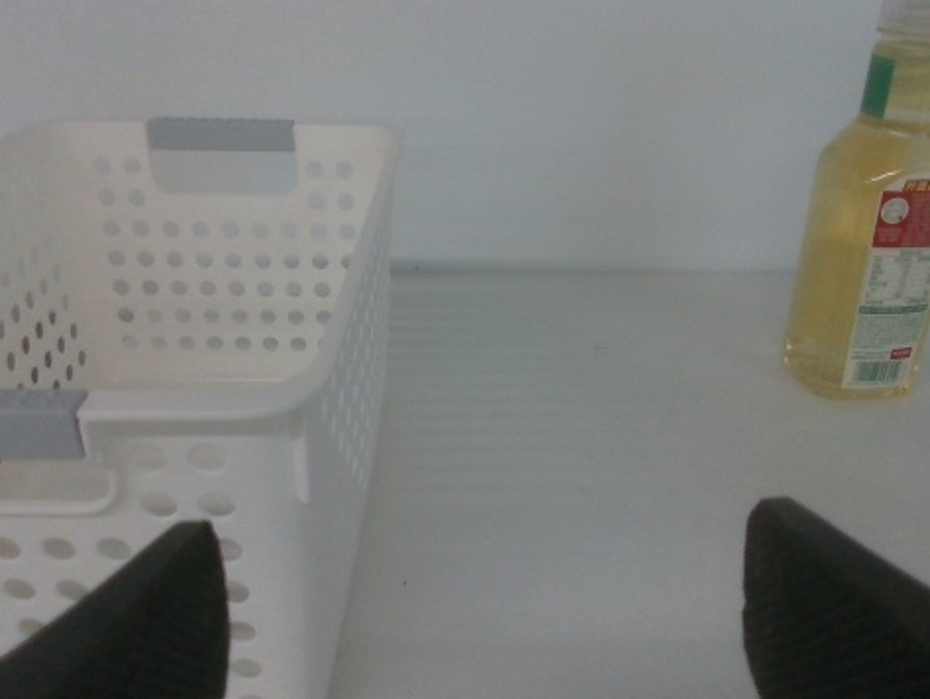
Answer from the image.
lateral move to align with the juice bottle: 7.6 in to the right
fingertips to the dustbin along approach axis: 13.6 in
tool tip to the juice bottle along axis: 12.8 in
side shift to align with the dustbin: 7.2 in to the left
